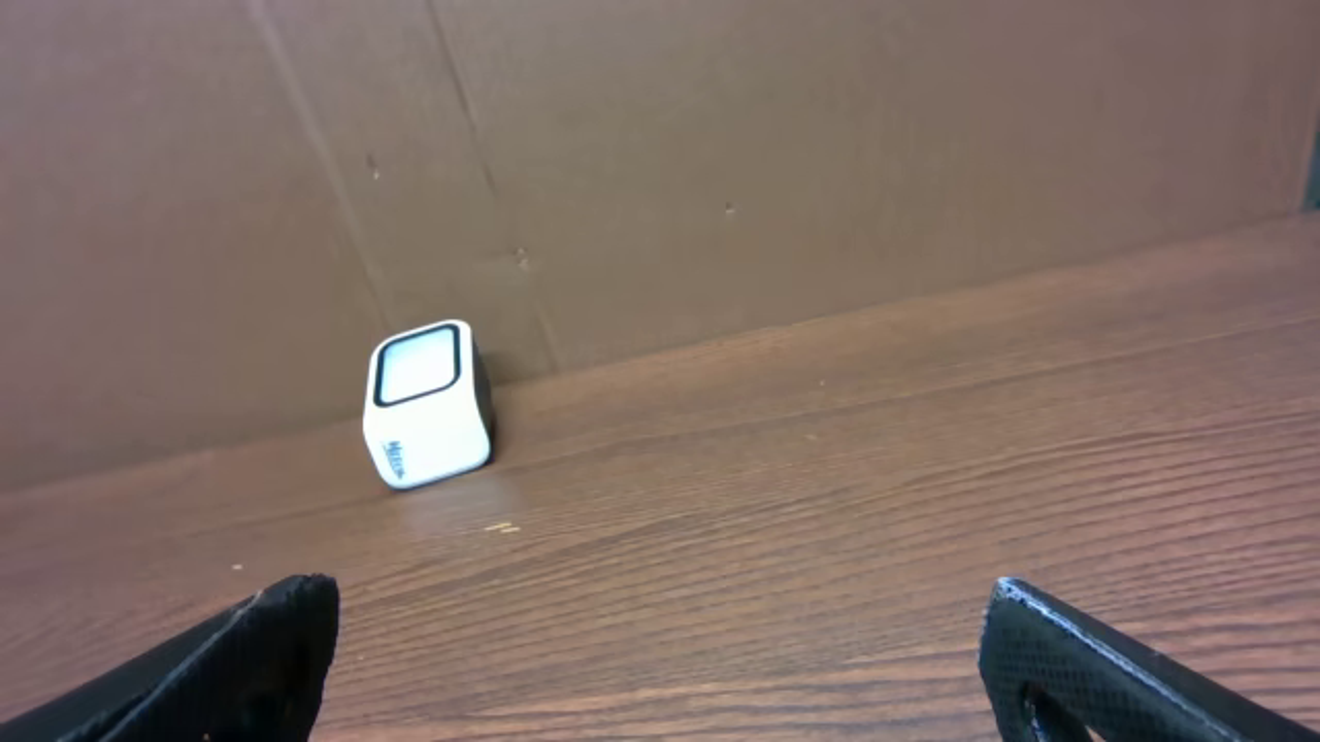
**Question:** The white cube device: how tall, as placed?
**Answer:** 86 mm

